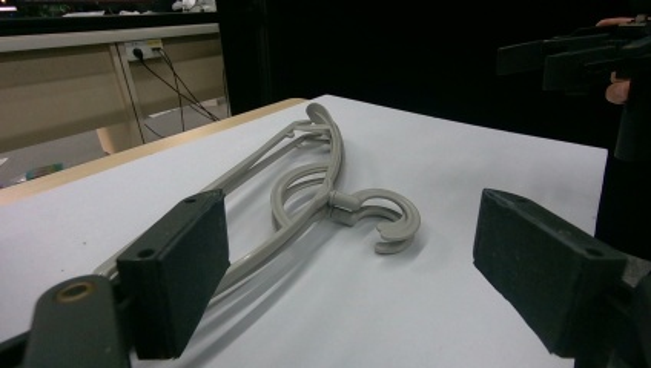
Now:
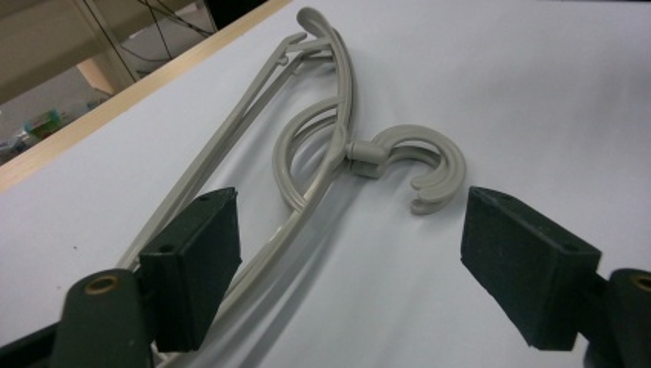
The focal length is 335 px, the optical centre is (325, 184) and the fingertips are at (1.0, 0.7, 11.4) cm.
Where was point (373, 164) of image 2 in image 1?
[349, 212]
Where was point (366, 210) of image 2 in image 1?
[338, 246]
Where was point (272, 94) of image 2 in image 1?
[276, 158]
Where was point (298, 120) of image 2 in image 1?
[295, 172]
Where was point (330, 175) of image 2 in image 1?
[315, 213]
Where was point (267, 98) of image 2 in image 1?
[271, 160]
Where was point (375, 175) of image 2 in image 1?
[349, 223]
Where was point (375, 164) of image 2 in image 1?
[350, 212]
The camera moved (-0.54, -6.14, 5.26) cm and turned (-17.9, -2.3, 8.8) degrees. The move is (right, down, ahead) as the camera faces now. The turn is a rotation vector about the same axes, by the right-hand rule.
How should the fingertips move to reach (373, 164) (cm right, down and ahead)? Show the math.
In image 1: (349, 212)
Lens distortion: small
Corrected for the turn = (349, 212) rotated by (17.9, 2.3, -8.8) degrees = (359, 101)
Disparity in y = 101 - 164 = -63 px
Pixels from centre = 101 - 184 = -83 px
Depth = (focal length · move down - pixels from centre · move ahead) / disparity = (335 · (-6.14) - (-83) · 5.26) / (-63) = (-2056.9 - (-436.58)) / (-63) = -1620.32 / (-63) = 25.7 cm
Right of the camera = (x - centre x) · depth / focal length = (373 - 325) · 25.7 / 335 = 3.7 cm
Down from the camera = (y - centre y) · depth / focal length = (164 - 184) · 25.7 / 335 = -1.5 cm
From the fingertips = (right, down, depth) - fingertips = (3.7, -1.5, 25.7) - (1.0, 0.7, 11.4) = (2.7, -2.2, 14.3) cm
Between the fingers? no
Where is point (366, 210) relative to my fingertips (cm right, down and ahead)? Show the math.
In image 1: (338, 246)
Lens distortion: small
Corrected for the turn = (338, 246) rotated by (17.9, 2.3, -8.8) degrees = (353, 137)
Disparity in y = 137 - 210 = -73 px
Pixels from centre = 137 - 184 = -47 px
Depth = (focal length · move down - pixels from centre · move ahead) / disparity = (335 · (-6.14) - (-47) · 5.26) / (-73) = (-2056.9 - (-247.22)) / (-73) = -1809.68 / (-73) = 24.8 cm
Right of the camera = (x - centre x) · depth / focal length = (366 - 325) · 24.8 / 335 = 3.0 cm
Down from the camera = (y - centre y) · depth / focal length = (210 - 184) · 24.8 / 335 = 1.9 cm
From the fingertips = (right, down, depth) - fingertips = (3.0, 1.9, 24.8) - (1.0, 0.7, 11.4) = (2.0, 1.2, 13.4) cm
Between the fingers? no
